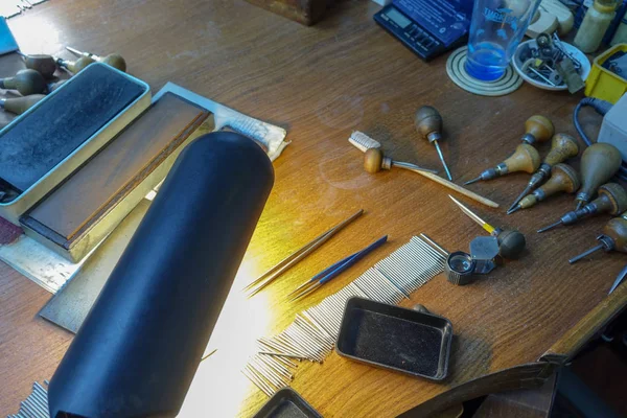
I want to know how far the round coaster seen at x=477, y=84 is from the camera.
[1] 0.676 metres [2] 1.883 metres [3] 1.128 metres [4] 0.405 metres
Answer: 3
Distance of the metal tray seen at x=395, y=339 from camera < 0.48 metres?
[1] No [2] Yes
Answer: 1
